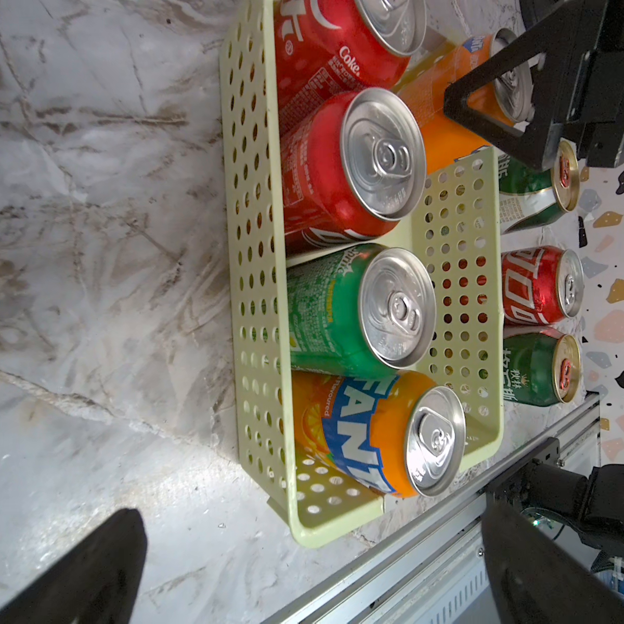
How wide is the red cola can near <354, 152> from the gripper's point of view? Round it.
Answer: 0.07 metres
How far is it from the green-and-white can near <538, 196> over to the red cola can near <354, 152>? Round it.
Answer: 0.21 metres
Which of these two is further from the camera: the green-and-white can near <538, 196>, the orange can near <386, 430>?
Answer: The green-and-white can
